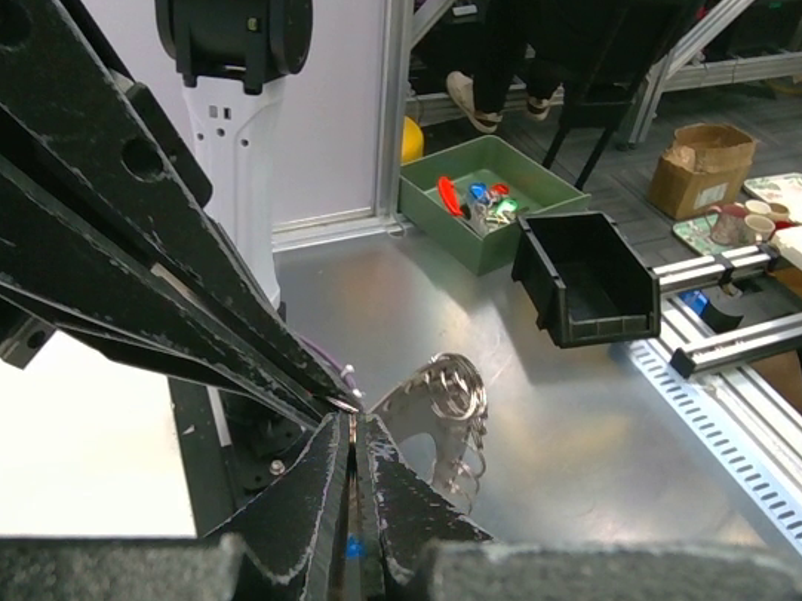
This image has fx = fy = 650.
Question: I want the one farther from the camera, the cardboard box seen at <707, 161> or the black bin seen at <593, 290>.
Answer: The cardboard box.

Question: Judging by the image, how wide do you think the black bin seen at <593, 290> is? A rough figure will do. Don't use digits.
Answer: One hundred forty-eight millimetres.

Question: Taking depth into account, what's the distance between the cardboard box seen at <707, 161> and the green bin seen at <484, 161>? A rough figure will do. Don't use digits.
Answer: One thousand nine hundred twenty-seven millimetres.

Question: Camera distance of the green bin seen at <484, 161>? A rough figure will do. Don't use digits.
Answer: Nine hundred ninety-five millimetres.

